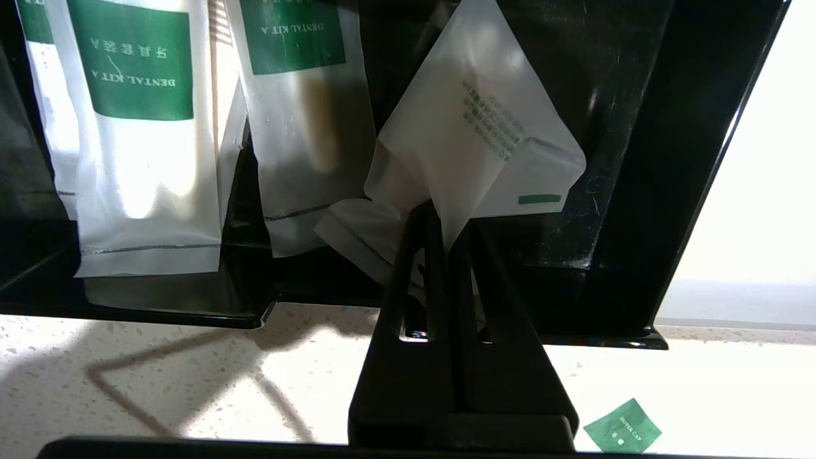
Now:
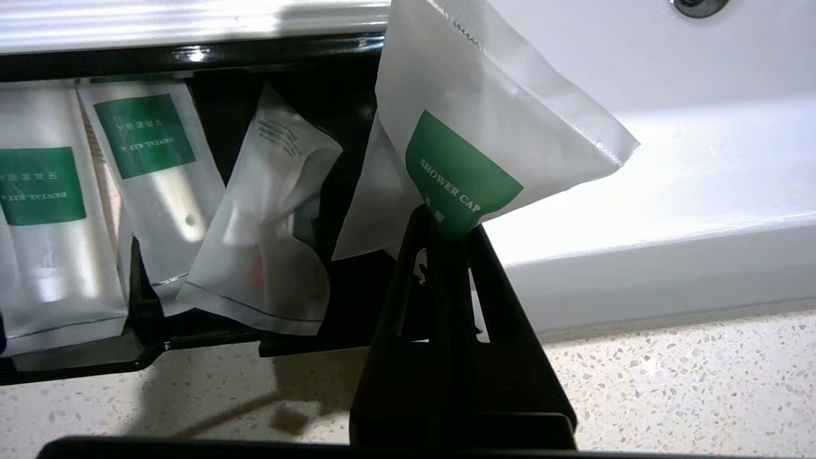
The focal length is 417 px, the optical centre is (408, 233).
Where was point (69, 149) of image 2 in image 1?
[185, 17]
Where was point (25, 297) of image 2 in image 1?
[108, 208]
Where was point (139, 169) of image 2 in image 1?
[279, 65]
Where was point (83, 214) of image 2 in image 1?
[190, 113]
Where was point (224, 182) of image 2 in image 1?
[372, 100]
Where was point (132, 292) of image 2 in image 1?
[228, 215]
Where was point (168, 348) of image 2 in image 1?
[283, 301]
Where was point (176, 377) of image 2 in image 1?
hidden
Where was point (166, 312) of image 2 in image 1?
[275, 252]
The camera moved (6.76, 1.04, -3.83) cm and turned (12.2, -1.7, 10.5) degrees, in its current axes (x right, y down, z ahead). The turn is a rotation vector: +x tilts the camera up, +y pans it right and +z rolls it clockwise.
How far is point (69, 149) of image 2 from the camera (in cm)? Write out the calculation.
Match in image 1: (185, 17)
Lens distortion: small
With the camera's turn undone = (185, 17) rotated by (-12.2, 1.7, -10.5) degrees = (191, 160)
Disparity in x = 191 - 69 = 122 px
Pixels from centre = 191 - 408 = -217 px
Depth = (focal length * move right - pixels from centre * move ahead) / disparity = (417 * 6.76 - (-217) * (-3.83)) / 122 = (2818.92 - 831.11) / 122 = 1987.81 / 122 = 16.3 cm
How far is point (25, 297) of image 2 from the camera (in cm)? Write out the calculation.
Match in image 1: (108, 208)
Lens distortion: small
With the camera's turn undone = (108, 208) rotated by (-12.2, 1.7, -10.5) degrees = (128, 351)
Disparity in x = 128 - 25 = 103 px
Pixels from centre = 128 - 408 = -280 px
Depth = (focal length * move right - pixels from centre * move ahead) / disparity = (417 * 6.76 - (-280) * (-3.83)) / 103 = (2818.92 - 1072.4) / 103 = 1746.52 / 103 = 17.0 cm
